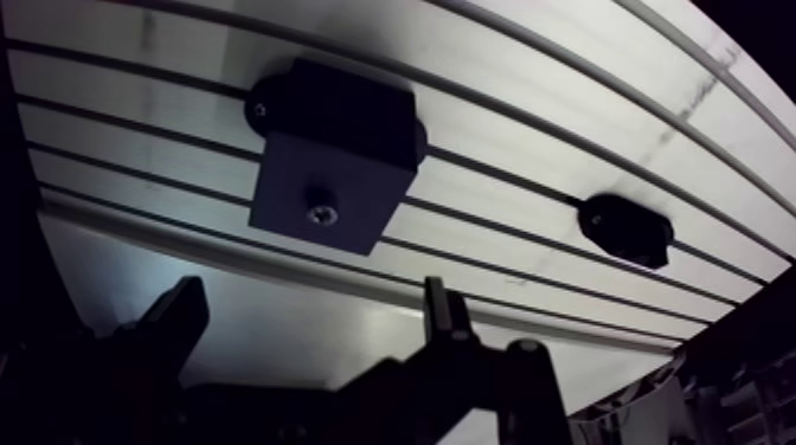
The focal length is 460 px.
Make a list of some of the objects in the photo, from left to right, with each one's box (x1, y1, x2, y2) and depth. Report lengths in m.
small black plastic part: [244, 58, 428, 256], 0.211 m
small black plastic part: [578, 194, 674, 269], 0.321 m

